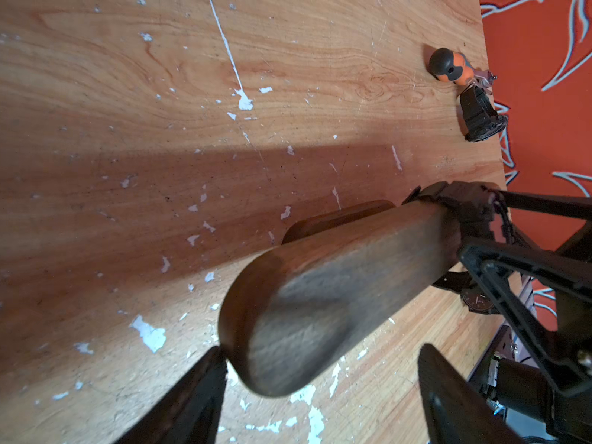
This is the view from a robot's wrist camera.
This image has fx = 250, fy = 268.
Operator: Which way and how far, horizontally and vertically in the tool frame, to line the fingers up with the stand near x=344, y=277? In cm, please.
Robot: right: 1.0 cm and up: 2.4 cm
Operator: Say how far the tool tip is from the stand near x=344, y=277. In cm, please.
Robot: 2.9 cm
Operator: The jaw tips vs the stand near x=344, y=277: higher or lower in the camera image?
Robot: lower
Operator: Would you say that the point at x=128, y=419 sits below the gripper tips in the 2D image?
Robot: yes
